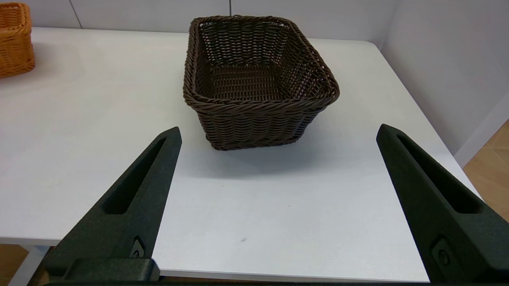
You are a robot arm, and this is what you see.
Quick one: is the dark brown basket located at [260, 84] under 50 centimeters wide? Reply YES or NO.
YES

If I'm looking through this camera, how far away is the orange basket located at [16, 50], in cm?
Around 49.7 centimeters.

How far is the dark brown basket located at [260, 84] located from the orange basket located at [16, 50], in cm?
Close to 47.8 centimeters.

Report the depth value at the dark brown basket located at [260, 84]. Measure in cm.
About 50.0 centimeters from the camera.

